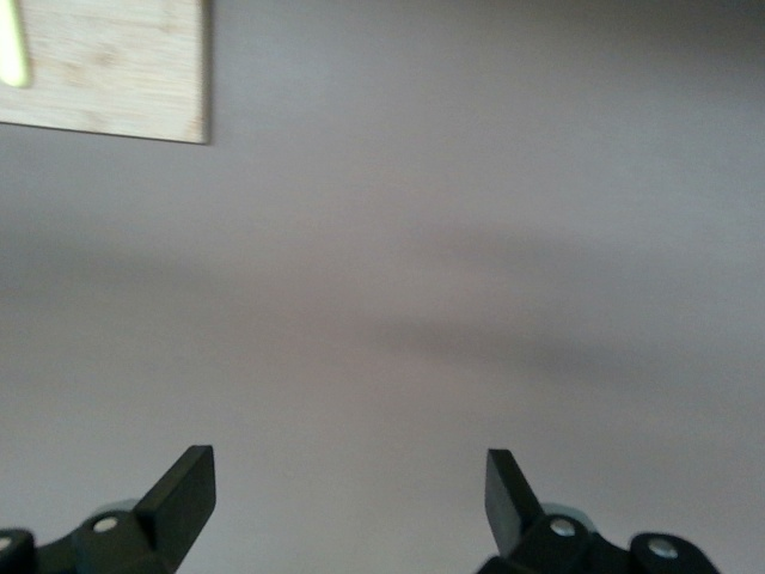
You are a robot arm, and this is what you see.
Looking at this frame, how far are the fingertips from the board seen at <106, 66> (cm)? about 42.0cm
